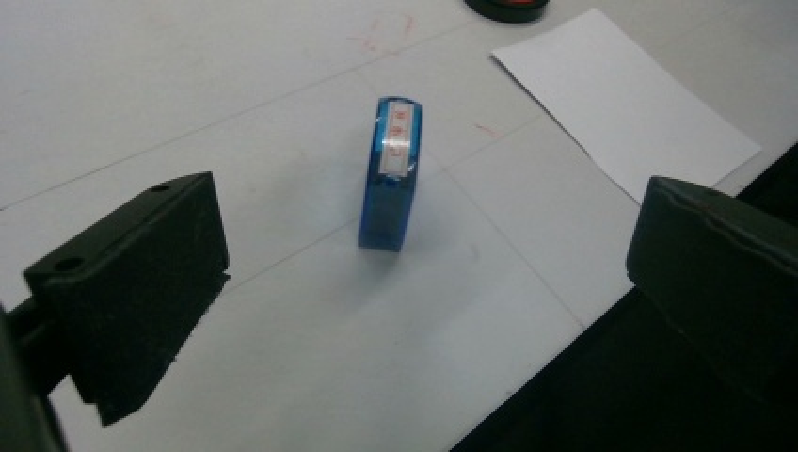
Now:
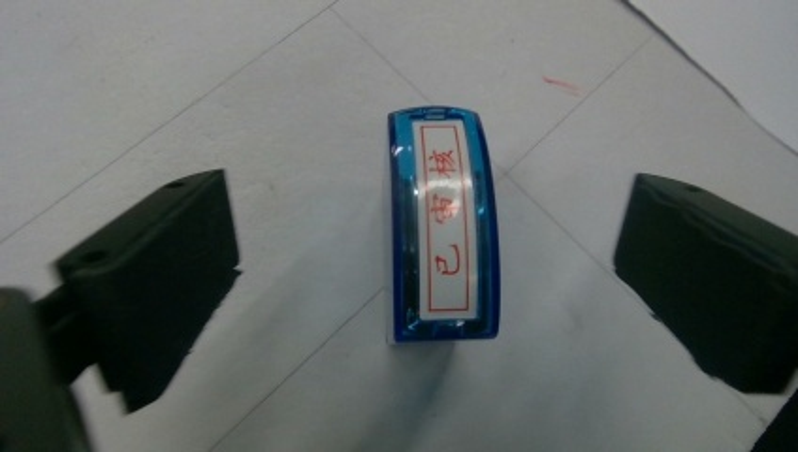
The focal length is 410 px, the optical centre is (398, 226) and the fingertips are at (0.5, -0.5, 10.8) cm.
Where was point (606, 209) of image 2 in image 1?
[503, 198]
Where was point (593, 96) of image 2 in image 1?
[504, 139]
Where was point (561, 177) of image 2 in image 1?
[478, 177]
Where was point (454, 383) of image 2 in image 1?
[395, 274]
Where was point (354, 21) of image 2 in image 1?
[368, 78]
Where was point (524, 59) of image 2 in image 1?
[465, 113]
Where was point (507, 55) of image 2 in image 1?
[455, 109]
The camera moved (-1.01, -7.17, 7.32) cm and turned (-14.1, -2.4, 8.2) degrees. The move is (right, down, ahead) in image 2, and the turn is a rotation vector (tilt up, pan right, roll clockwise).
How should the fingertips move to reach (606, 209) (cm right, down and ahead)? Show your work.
In image 1: (503, 198)
Lens distortion: small
With the camera's turn undone = (503, 198) rotated by (14.1, 2.4, -8.2) degrees = (515, 75)
Parallax in y = 75 − 209 = -134 px
Pixels from centre = 75 − 226 = -151 px
Depth = (focal length × move down − pixels from centre × move ahead) / parallax = (410 × (-7.17) − (-151) × 7.32) / (-134) = (-2939.7 − (-1105.32)) / (-134) = -1834.38 / (-134) = 13.7 cm
Right of the camera = (x − centre x) × depth / focal length = (606 − 398) × 13.7 / 410 = 7.0 cm
Down from the camera = (y − centre y) × depth / focal length = (209 − 226) × 13.7 / 410 = -0.6 cm
Offset = (right, down, depth) − fingertips = (7.0, -0.6, 13.7) − (0.5, -0.5, 10.8) = (6.5, -0.1, 2.9) cm
If I closed now, would that point be between the fingertips? no
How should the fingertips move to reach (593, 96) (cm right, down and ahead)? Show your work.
In image 1: (504, 139)
Lens distortion: small
With the camera's turn undone = (504, 139) rotated by (14.1, 2.4, -8.2) degrees = (511, 6)
Parallax in y = 6 − 96 = -90 px
Pixels from centre = 6 − 226 = -220 px
Depth = (focal length × move down − pixels from centre × move ahead) / parallax = (410 × (-7.17) − (-220) × 7.32) / (-90) = (-2939.7 − (-1610.4)) / (-90) = -1329.3 / (-90) = 14.8 cm
Right of the camera = (x − centre x) × depth / focal length = (593 − 398) × 14.8 / 410 = 7.0 cm
Down from the camera = (y − centre y) × depth / focal length = (96 − 226) × 14.8 / 410 = -4.7 cm
Offset = (right, down, depth) − fingertips = (7.0, -4.7, 14.8) − (0.5, -0.5, 10.8) = (6.5, -4.2, 4.0) cm
If I closed now, would that point be between the fingertips? no
